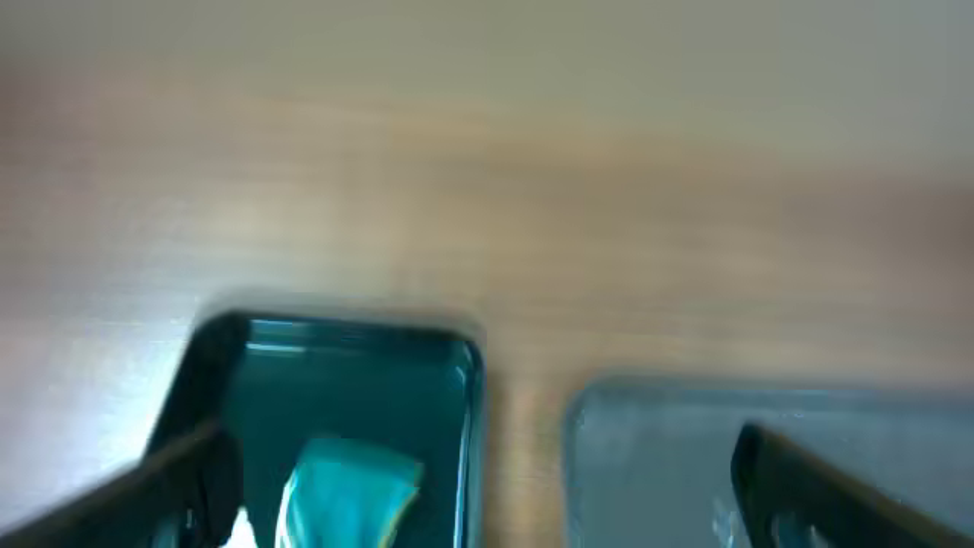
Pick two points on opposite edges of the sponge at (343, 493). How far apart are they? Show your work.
Real size: about 7.4 cm
Edges: (283, 493), (417, 493)
Apparent size = 417 - 283 = 134 px
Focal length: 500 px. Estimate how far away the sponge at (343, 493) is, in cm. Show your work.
Depth = focal length * real size / apparent size = 500 * 7.4 / 134 = 27.6 cm
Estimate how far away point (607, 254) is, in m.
0.424
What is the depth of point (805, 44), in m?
0.436
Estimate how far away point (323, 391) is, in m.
0.330
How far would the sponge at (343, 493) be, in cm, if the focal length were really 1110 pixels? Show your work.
Depth = focal length * real size / apparent size = 1110 * 7.4 / 134 = 61.3 cm
